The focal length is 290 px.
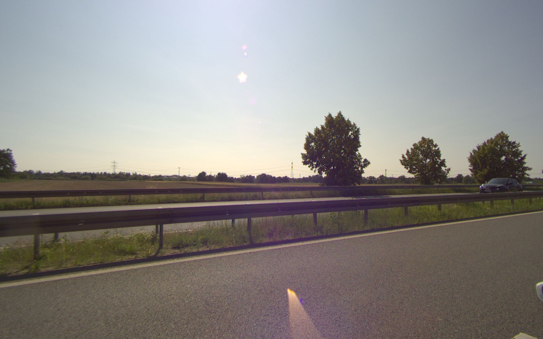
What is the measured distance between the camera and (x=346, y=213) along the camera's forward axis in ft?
29.1

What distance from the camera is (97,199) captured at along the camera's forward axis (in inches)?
571

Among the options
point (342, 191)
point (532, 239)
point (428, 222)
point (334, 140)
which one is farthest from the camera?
point (334, 140)

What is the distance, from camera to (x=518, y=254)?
17.8 ft

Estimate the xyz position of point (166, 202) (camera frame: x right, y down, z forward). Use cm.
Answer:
(-550, 166, 1517)

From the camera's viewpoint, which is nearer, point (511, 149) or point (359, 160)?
point (359, 160)

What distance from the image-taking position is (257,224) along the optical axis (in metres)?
7.14

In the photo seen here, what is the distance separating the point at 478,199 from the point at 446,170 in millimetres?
25253

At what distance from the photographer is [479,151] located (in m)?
43.4

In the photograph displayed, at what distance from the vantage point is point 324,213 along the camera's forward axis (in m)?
8.67

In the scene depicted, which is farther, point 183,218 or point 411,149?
point 411,149

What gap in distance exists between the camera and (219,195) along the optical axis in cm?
1779

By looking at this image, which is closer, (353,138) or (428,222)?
(428,222)

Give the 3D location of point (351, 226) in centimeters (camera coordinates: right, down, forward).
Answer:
(221, 153, 807)

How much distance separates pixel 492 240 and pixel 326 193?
1526 cm

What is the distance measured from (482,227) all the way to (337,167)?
2070cm

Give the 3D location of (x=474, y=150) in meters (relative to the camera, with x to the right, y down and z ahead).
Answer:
(30.78, -2.82, 44.23)

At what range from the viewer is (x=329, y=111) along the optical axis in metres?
28.1

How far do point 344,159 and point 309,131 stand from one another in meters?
5.01

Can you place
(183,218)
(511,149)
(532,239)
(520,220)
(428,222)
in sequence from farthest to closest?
(511,149), (520,220), (428,222), (532,239), (183,218)

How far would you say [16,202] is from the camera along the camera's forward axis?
12.8 metres

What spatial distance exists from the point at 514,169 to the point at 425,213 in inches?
1654

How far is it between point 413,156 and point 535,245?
106 feet
